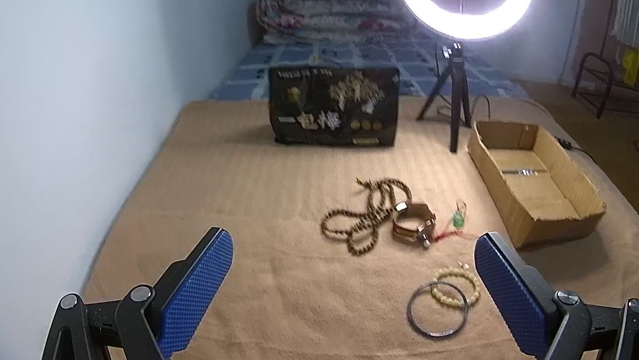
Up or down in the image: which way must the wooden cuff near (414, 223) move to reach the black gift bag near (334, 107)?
up
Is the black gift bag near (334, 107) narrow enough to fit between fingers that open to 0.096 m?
no
